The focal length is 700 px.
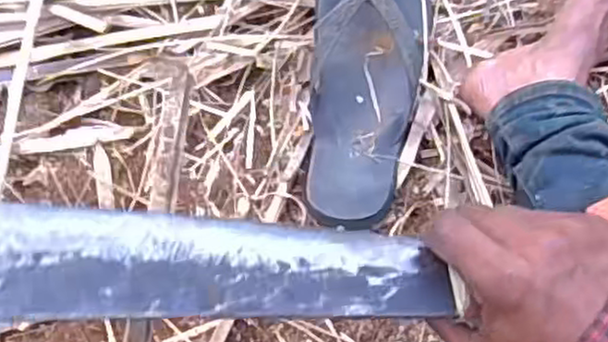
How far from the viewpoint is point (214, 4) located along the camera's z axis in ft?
2.282

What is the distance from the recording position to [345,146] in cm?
64.3

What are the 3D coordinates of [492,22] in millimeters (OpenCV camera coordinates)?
(185, -144, 687)

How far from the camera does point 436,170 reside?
63.6 cm

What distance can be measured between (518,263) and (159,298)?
14.6 centimetres

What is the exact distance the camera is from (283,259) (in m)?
0.296

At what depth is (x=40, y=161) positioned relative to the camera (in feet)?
2.195

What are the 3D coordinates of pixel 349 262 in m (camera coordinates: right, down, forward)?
(0.020, 0.040, 0.306)

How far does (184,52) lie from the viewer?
67.8 centimetres

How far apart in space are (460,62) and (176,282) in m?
0.472

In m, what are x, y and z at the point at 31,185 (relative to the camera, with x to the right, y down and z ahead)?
(-0.243, 0.015, 0.658)

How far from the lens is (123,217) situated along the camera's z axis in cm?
28.2

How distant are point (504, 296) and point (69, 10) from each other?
20.95 inches

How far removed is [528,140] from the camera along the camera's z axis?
0.570m

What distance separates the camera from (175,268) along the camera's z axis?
0.911 feet

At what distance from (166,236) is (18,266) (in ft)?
0.178
